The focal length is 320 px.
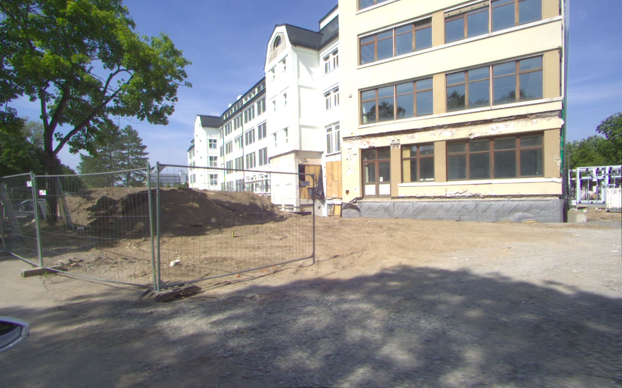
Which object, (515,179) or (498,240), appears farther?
(515,179)

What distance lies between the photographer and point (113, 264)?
284 inches

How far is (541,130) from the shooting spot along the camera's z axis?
1767 centimetres

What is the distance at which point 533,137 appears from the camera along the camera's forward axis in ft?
61.1

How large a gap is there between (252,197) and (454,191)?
46.7ft

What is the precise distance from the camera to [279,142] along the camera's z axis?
37823 millimetres

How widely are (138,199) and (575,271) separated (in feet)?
59.6

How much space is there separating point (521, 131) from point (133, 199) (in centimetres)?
2187

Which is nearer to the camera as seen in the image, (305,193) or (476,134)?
(476,134)

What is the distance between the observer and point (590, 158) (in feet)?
214

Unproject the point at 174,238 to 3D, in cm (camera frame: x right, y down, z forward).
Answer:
(-490, 134, 1135)

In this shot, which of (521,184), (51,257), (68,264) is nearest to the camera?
(68,264)

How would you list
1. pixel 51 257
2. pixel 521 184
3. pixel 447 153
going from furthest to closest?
pixel 447 153
pixel 521 184
pixel 51 257

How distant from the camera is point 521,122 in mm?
18305

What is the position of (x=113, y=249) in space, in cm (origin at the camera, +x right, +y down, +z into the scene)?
(-558, 136, 896)

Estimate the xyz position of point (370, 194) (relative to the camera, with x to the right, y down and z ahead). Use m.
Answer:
(4.35, -0.39, 23.37)

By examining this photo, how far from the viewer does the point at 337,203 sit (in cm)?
3416

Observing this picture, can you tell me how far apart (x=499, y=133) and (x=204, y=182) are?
65.2m

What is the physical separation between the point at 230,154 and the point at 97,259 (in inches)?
2458

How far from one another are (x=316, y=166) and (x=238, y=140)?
1252 inches

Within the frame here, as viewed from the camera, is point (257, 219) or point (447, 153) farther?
point (447, 153)

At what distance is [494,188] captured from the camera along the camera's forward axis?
19.0 metres

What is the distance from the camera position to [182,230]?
13.8 m
